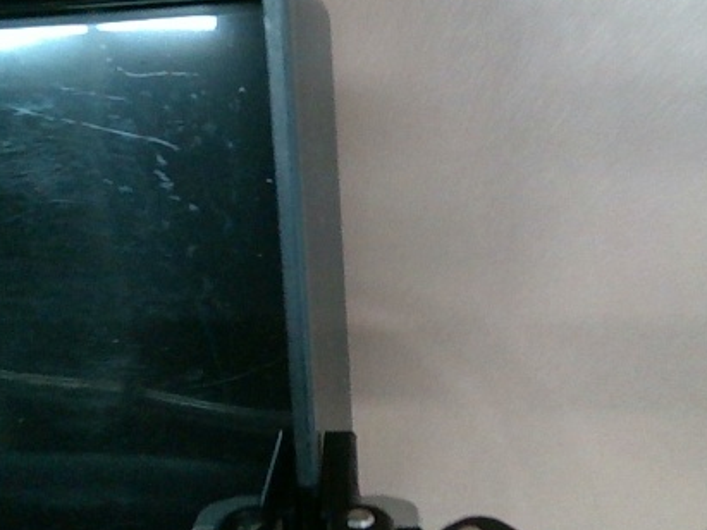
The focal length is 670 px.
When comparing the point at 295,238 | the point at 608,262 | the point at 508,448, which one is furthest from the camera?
the point at 508,448

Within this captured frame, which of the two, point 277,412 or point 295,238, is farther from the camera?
point 277,412

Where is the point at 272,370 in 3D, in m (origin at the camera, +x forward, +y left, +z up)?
(0.248, 0.030, -0.039)

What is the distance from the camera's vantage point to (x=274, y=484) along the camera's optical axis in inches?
5.39

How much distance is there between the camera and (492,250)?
234 millimetres

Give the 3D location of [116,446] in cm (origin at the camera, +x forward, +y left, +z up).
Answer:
(26.7, 9.3, -7.1)

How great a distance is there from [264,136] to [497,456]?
14.8 centimetres

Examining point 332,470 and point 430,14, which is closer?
point 332,470

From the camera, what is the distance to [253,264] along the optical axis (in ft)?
0.780

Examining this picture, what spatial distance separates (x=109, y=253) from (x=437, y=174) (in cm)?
12.2

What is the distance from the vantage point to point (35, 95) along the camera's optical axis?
229 millimetres

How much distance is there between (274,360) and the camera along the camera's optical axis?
24.7 cm

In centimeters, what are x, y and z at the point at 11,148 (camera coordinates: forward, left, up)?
(23.7, 12.3, 4.2)

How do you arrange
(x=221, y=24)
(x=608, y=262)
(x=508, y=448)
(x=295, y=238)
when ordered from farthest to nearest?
(x=508, y=448) > (x=608, y=262) > (x=221, y=24) > (x=295, y=238)

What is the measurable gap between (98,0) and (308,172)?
0.125m

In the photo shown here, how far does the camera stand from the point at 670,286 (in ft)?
0.760

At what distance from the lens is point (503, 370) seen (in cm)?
24.7

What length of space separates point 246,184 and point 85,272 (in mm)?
73

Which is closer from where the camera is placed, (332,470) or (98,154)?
(332,470)

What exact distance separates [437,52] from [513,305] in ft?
0.303

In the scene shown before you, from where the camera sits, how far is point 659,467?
0.829ft

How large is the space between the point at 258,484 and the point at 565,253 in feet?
0.452

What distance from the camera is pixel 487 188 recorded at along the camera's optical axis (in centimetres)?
22.7
